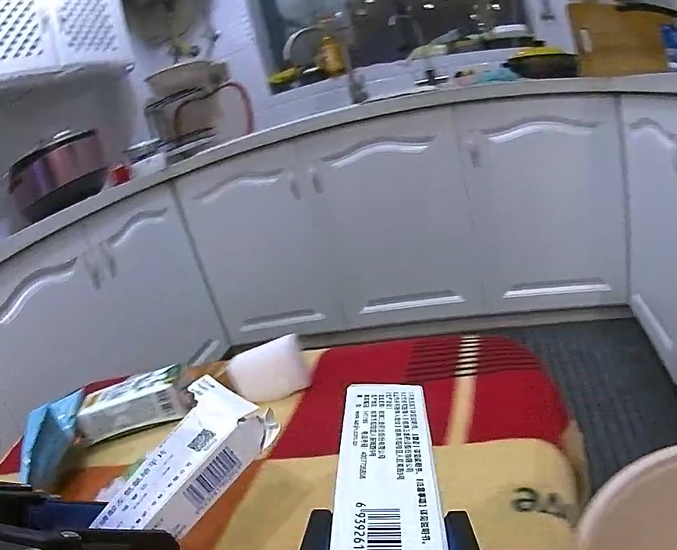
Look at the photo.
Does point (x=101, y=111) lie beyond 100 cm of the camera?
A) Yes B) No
A
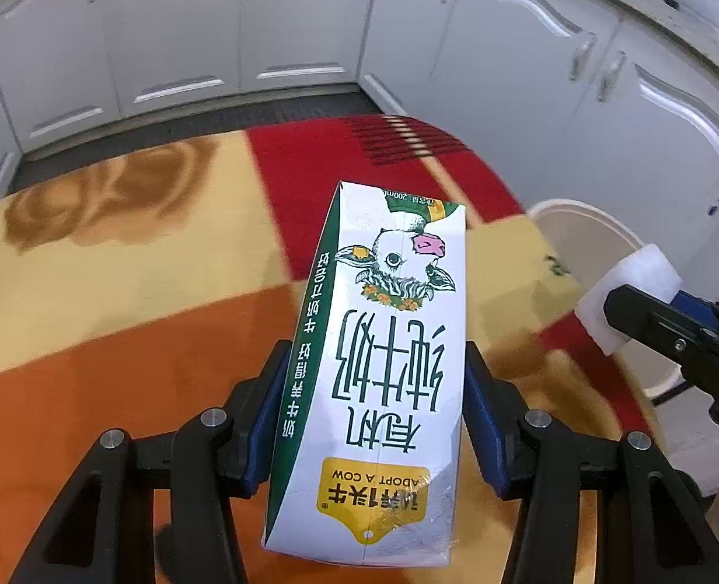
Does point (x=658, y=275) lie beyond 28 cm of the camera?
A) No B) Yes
A
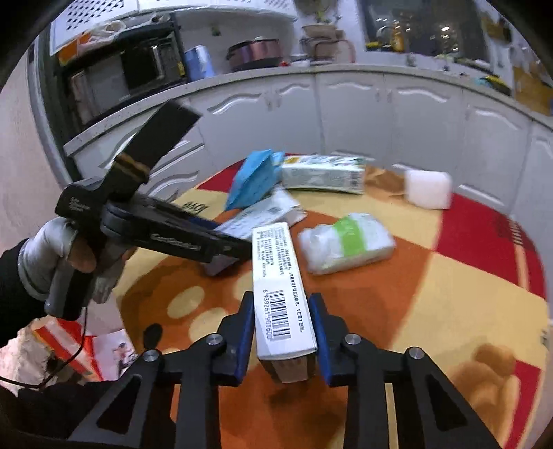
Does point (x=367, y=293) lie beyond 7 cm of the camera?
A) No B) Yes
B
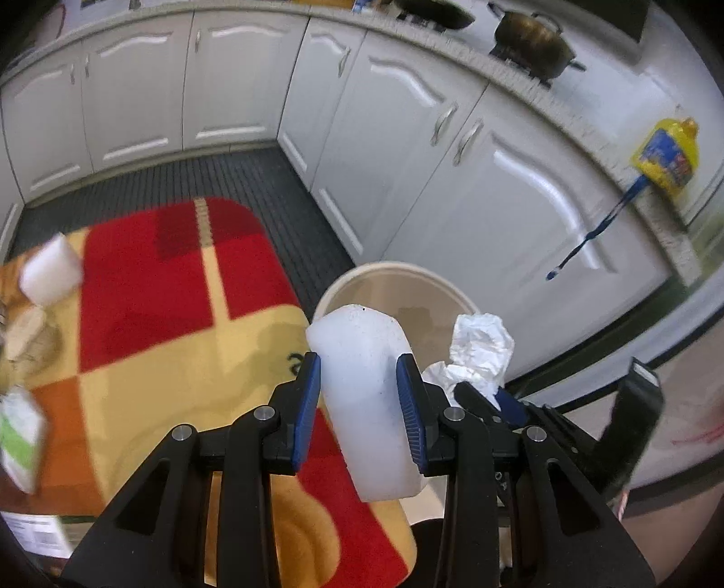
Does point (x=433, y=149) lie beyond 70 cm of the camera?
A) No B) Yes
A
